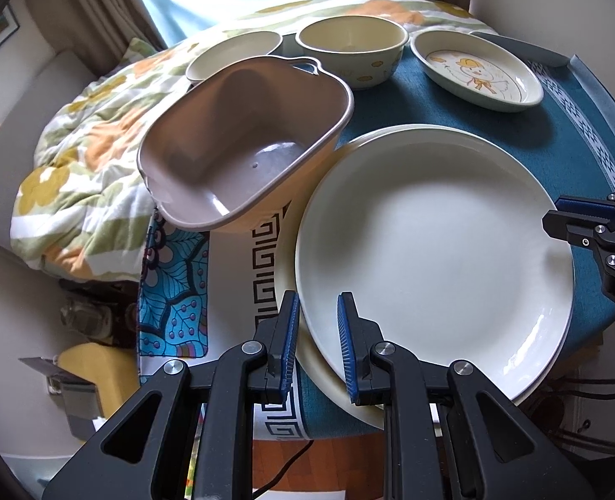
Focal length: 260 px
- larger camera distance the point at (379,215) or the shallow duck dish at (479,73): the shallow duck dish at (479,73)
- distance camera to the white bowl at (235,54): 242 mm
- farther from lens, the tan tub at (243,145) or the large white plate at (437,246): the tan tub
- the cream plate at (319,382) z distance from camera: 115 mm
